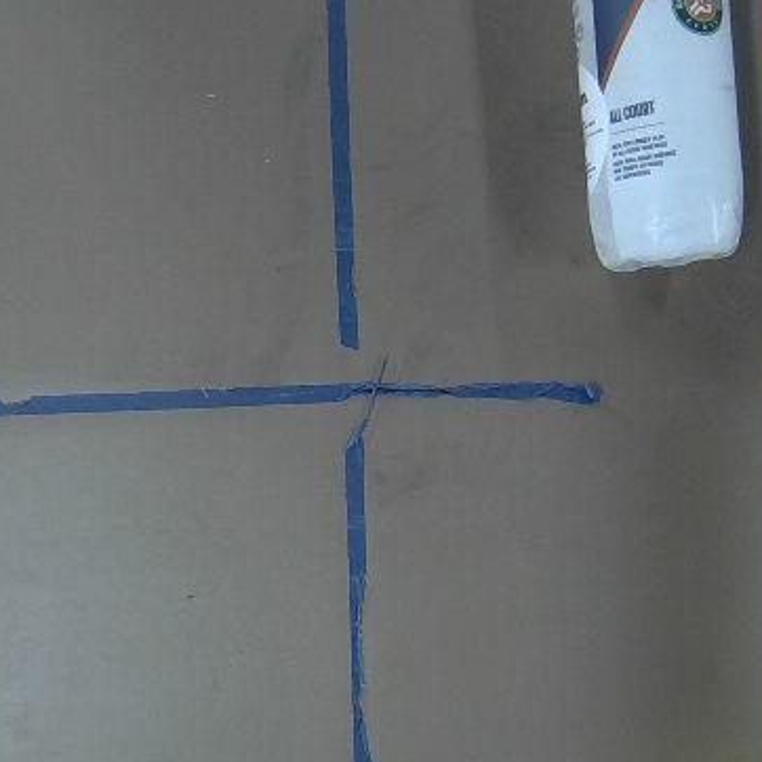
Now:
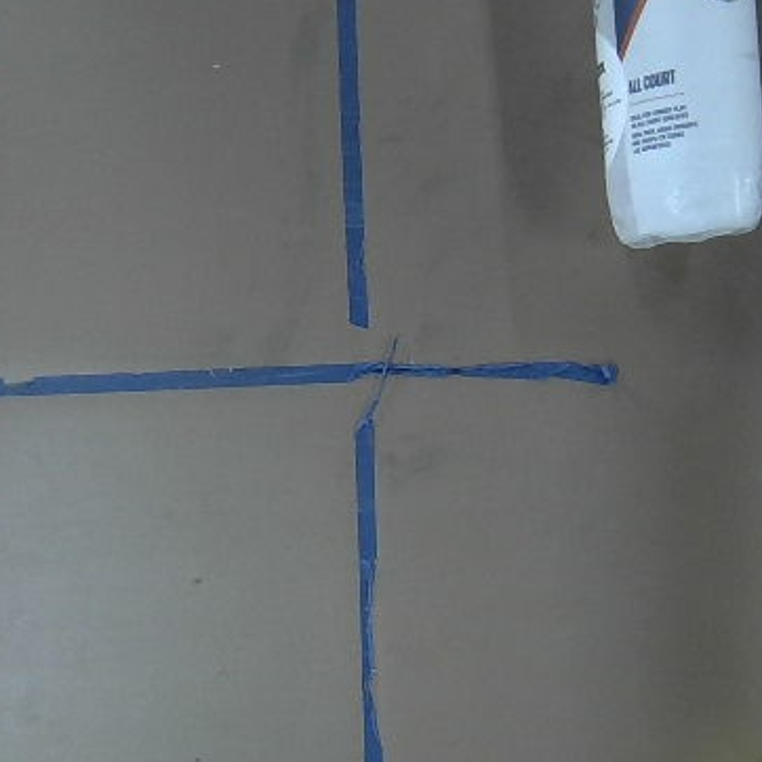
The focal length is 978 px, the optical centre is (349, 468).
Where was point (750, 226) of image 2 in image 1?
[728, 251]
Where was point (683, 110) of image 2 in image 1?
[662, 139]
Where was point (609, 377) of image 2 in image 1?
[593, 397]
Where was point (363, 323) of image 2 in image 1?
[353, 344]
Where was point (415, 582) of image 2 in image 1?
[404, 597]
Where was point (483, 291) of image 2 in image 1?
[470, 314]
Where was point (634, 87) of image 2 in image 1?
[615, 117]
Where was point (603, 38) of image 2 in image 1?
[585, 70]
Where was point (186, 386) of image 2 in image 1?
[180, 405]
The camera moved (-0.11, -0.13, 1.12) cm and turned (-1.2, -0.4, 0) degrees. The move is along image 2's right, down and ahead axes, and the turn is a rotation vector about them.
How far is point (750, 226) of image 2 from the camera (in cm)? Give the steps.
In image 1: (728, 251)
Lens distortion: small
Without the rotation = (728, 251) rotated by (1.2, 0.4, 0) degrees = (738, 229)
Parallax in x = 738 - 750 = -12 px
Pixels from centre = 738 - 349 = 389 px
Depth = (focal length · move right - pixels from centre · move ahead) / parallax = (978 · (-0.11) - 389 · 1.12) / (-12) = (-107.58 - 435.68) / (-12) = -543.26 / (-12) = 45.3 cm
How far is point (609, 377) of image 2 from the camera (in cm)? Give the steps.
In image 1: (593, 397)
Lens distortion: small
Without the rotation = (593, 397) rotated by (1.2, 0.4, 0) degrees = (601, 376)
Parallax in x = 601 - 609 = -8 px, too small to triangulate
Depth ≈ 52.1 cm
